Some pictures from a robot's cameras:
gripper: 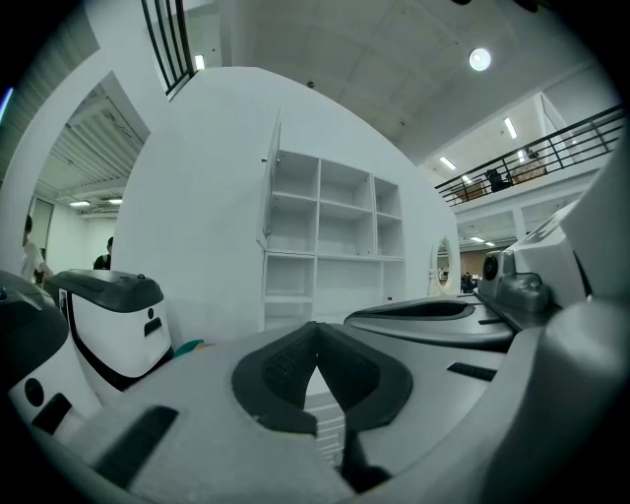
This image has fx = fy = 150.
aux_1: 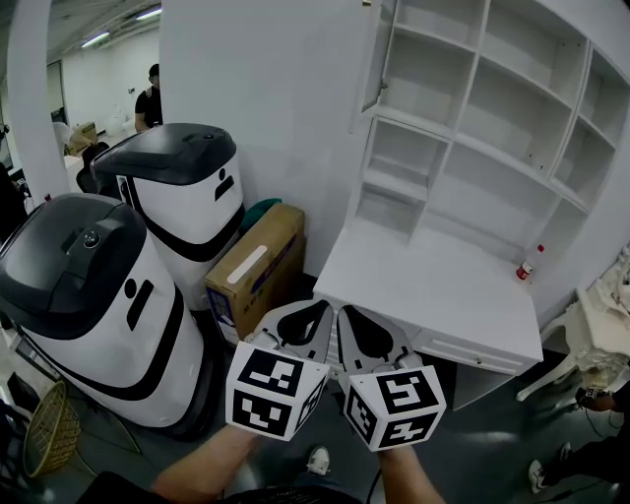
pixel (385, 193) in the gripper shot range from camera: 1.19 m
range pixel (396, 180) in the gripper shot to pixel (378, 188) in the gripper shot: 0.52 m
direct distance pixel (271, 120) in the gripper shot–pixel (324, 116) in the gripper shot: 0.58 m
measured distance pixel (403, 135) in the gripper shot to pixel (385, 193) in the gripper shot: 4.50 m
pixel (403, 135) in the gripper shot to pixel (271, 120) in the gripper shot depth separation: 2.53 m
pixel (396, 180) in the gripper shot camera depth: 1.42 m
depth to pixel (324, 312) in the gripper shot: 1.01 m
